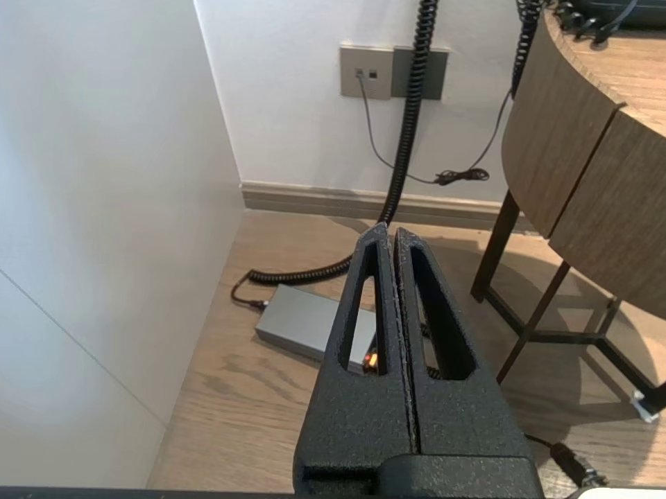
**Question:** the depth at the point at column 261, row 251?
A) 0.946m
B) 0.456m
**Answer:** A

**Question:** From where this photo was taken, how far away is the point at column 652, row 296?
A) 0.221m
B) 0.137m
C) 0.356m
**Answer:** C

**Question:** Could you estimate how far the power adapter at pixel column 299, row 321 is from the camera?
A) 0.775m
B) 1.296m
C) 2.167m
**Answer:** A

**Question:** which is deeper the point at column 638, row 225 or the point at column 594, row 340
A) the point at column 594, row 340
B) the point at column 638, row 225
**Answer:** A

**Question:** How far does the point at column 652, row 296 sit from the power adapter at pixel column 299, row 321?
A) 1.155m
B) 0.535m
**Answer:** B

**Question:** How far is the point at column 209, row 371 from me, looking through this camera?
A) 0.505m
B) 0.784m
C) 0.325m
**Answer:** B

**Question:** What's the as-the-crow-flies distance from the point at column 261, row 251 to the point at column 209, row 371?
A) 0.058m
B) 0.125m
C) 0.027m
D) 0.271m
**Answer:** D

